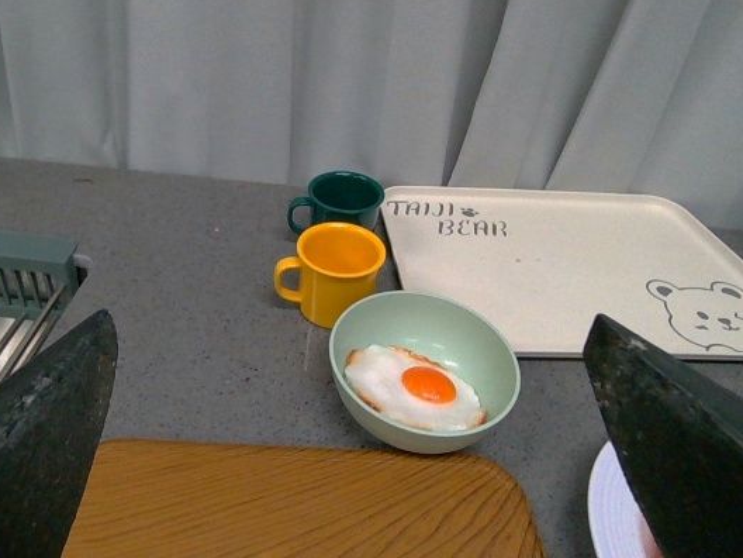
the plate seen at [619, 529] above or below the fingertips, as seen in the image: Below.
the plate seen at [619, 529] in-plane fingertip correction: Right by 18.0 centimetres, down by 24.9 centimetres.
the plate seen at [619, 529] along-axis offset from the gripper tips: 11.5 centimetres.
